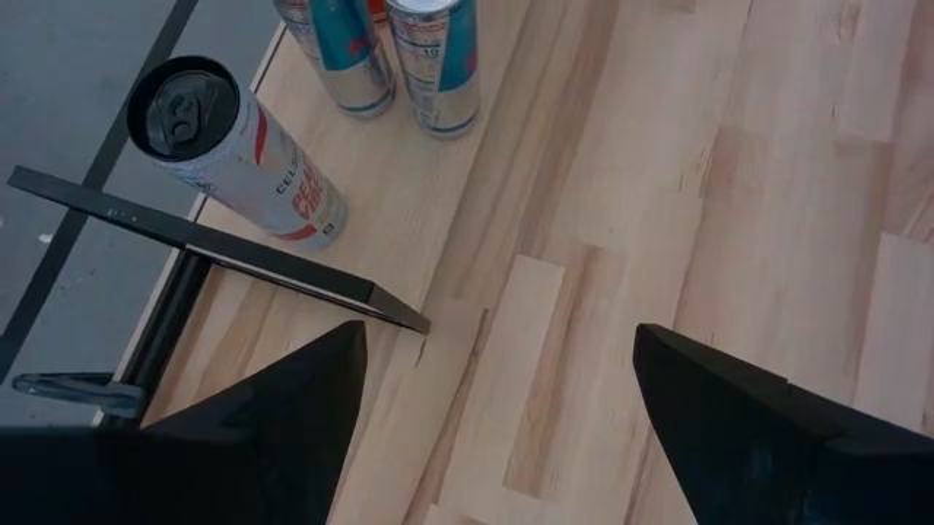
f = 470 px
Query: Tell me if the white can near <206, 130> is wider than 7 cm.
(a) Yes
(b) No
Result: (b)
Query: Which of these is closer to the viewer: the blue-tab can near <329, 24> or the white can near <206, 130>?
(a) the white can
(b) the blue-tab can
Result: (a)
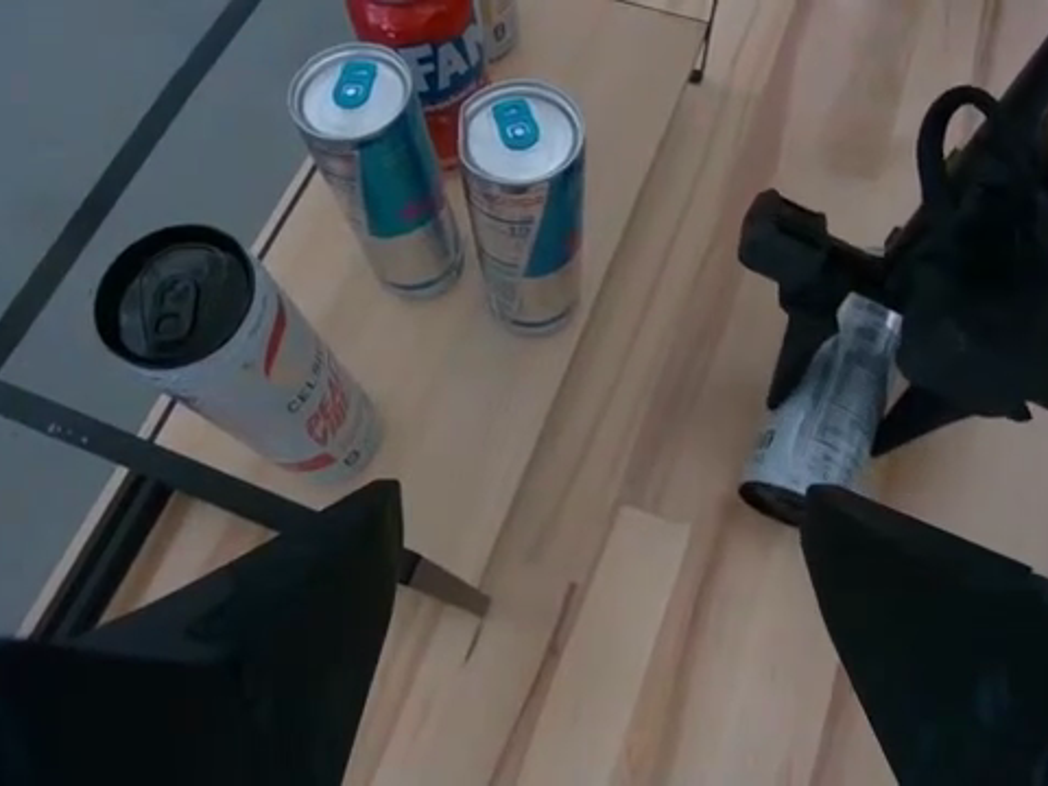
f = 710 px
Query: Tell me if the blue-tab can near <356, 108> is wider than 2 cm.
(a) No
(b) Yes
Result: (b)
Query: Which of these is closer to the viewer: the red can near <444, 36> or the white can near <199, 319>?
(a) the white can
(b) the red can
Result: (a)
